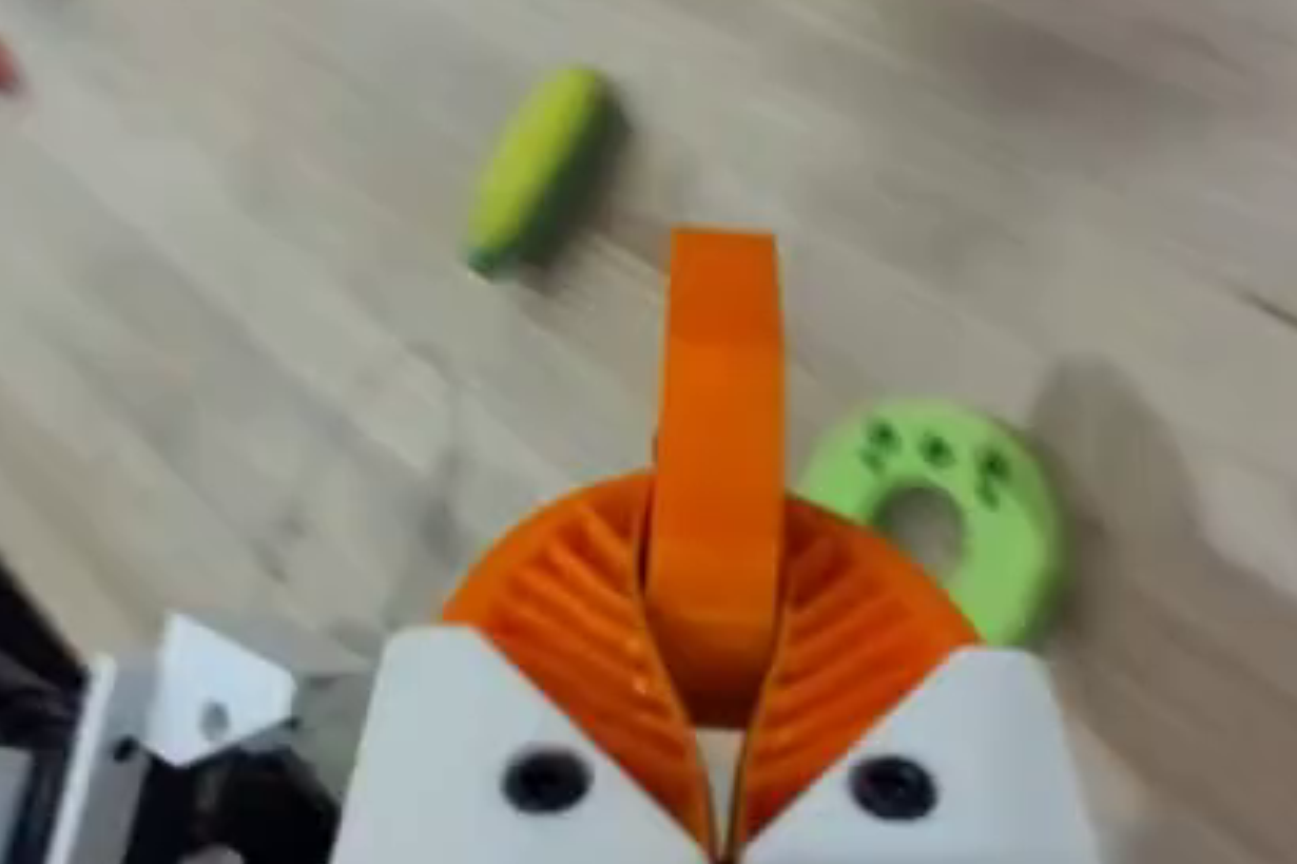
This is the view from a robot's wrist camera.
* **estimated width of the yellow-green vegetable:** 44 millimeters.
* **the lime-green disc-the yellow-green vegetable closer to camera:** The lime-green disc.
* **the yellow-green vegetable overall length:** 88 millimeters.
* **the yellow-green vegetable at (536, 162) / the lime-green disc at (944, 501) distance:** 210 millimeters.
